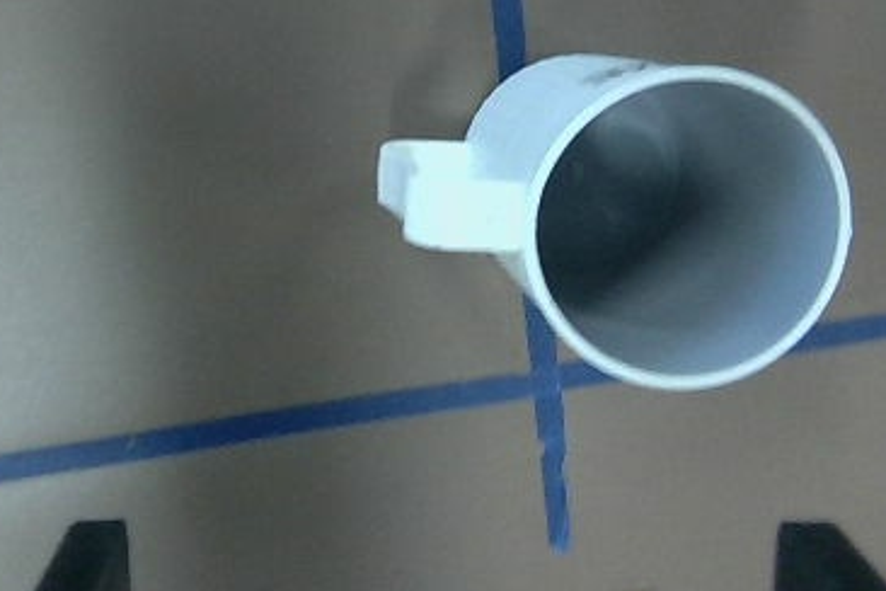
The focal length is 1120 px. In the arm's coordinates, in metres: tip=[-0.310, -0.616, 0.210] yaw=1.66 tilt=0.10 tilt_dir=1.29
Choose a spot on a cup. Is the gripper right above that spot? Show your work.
Cup: pixel (666, 207)
Where the gripper would land: (333, 237)
Gap right in the picture ≈ 0.111 m
Gap up in the picture ≈ 0.008 m
Picture right, in the arm's axes = (cos(yaw), sin(yaw)) = (cos(1.66), sin(1.66)) = (-0.089, 0.996)
Picture up, in the arm's axes = (-sin(yaw), cos(yaw)) = (-0.996, -0.089)
Move = gap right × picture right + gap up × picture up = 0.111 × (-0.089, 0.996) + 0.008 × (-0.996, -0.089) = (-0.018, 0.110) m
Target = tip + move = (-0.310, -0.616) + (-0.018, 0.110) = (-0.328, -0.506) m
Length of the move = √((-0.018)² + 0.110²) = 0.111 m
Lined up (within 0.02 m)? 0.111 ≥ 0.02, so no
